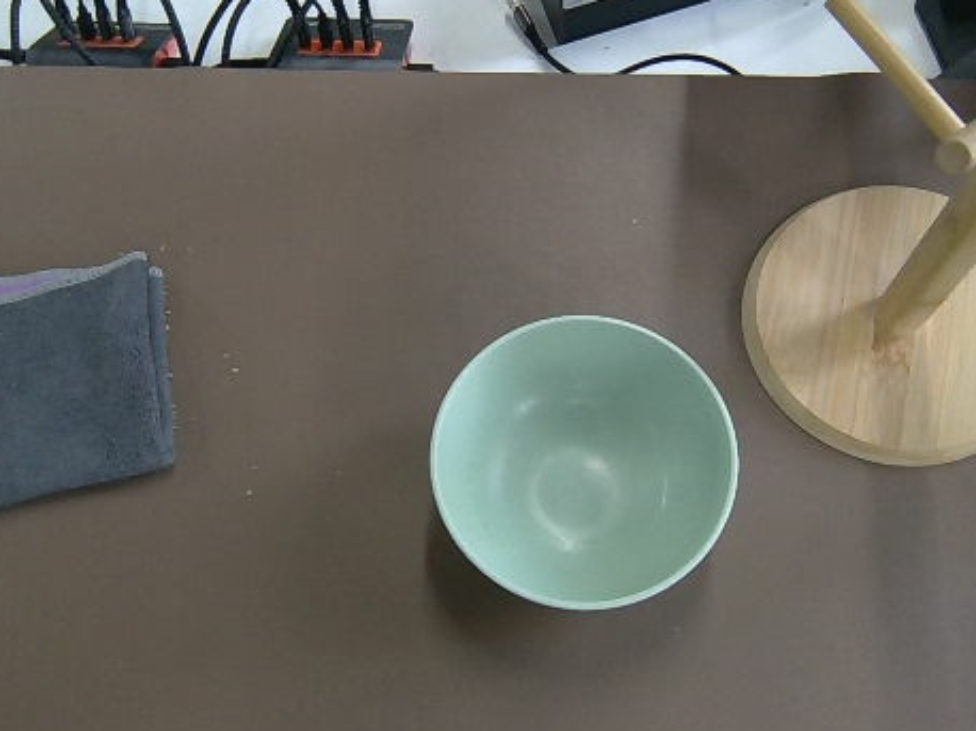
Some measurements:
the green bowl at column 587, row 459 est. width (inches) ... 5.2
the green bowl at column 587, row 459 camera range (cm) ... 47.6
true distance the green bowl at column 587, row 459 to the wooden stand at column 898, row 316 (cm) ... 16.2
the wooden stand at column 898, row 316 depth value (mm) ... 467
